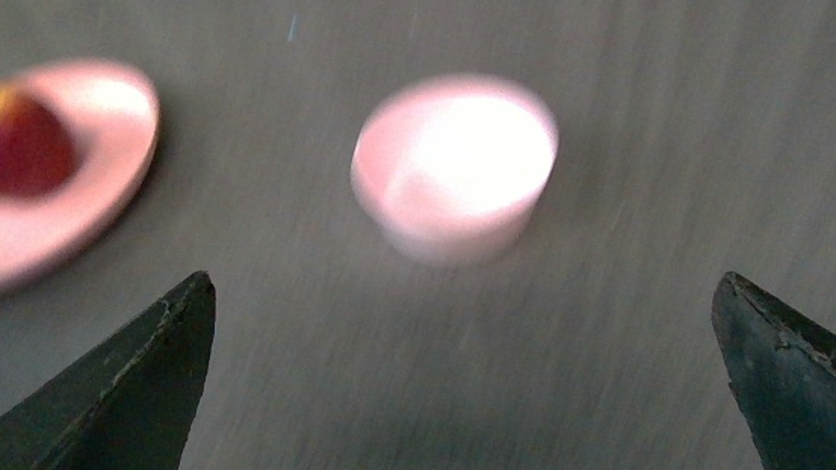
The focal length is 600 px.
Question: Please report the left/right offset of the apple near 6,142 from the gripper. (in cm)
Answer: left by 27.6 cm

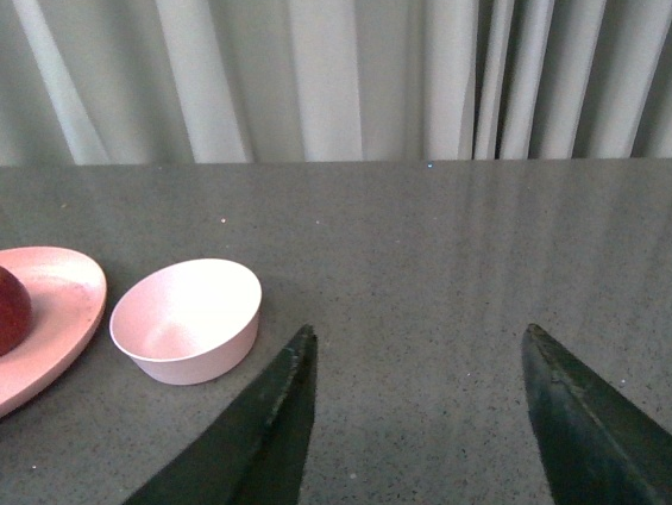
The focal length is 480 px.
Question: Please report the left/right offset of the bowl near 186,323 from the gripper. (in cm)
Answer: left by 18.6 cm

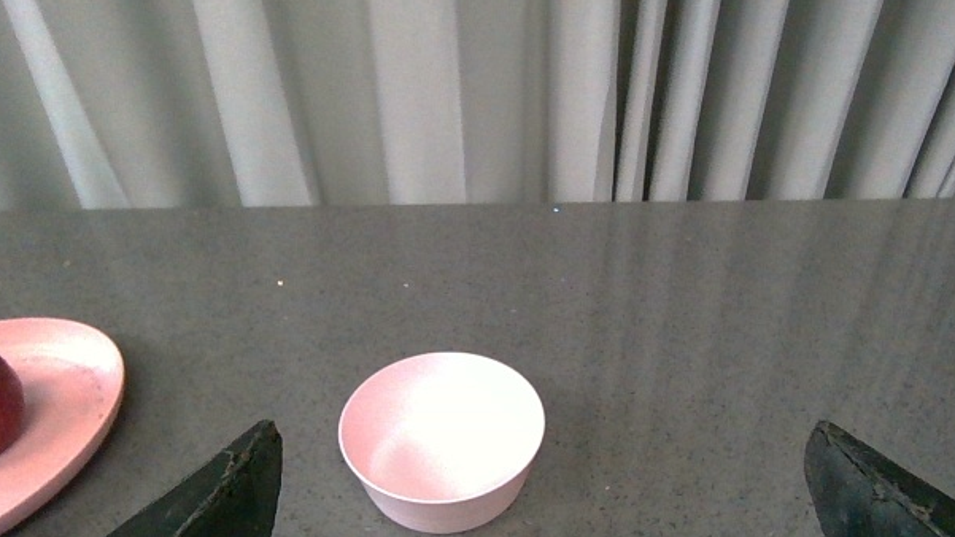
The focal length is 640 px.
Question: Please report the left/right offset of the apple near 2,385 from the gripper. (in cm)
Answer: left by 32.2 cm

